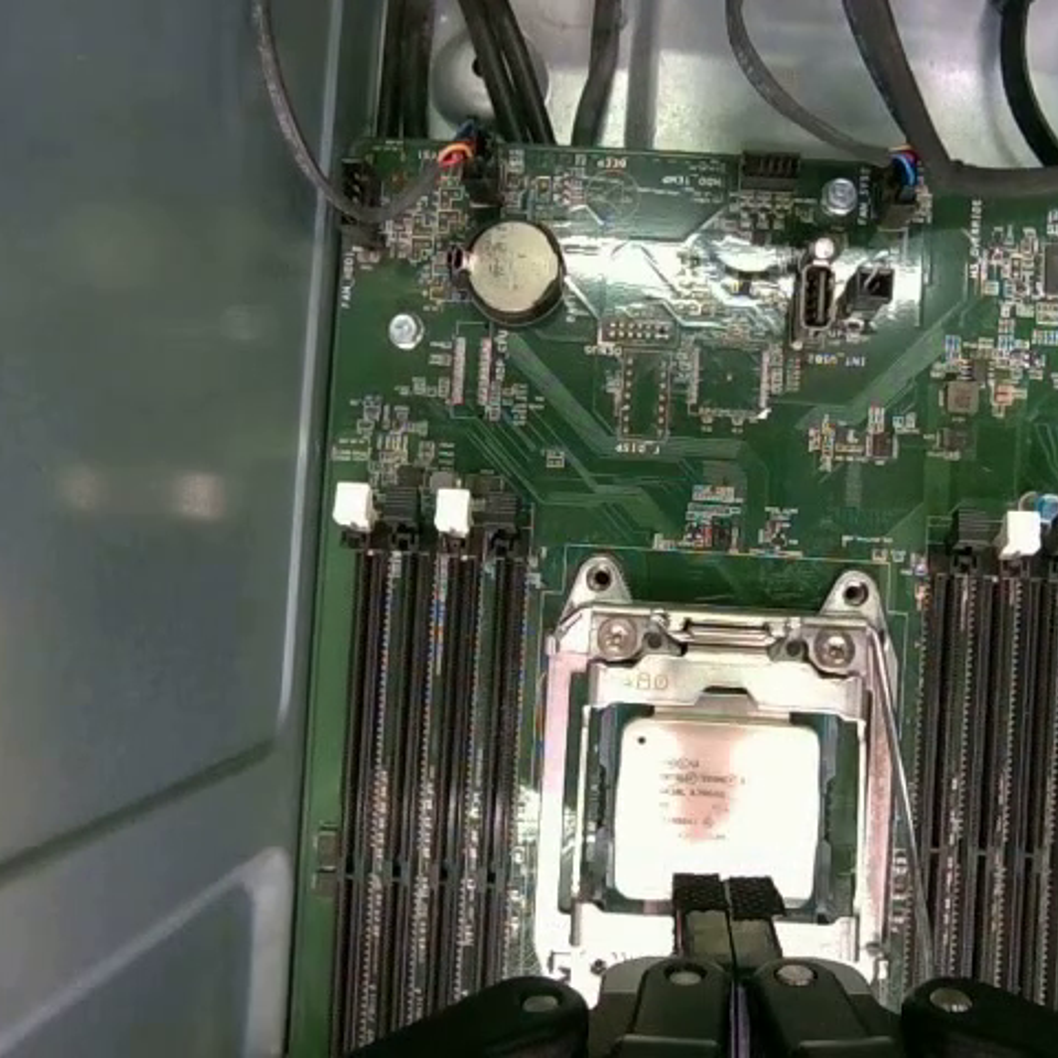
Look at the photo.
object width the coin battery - 2cm
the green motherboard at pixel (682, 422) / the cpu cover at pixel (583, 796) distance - 8cm
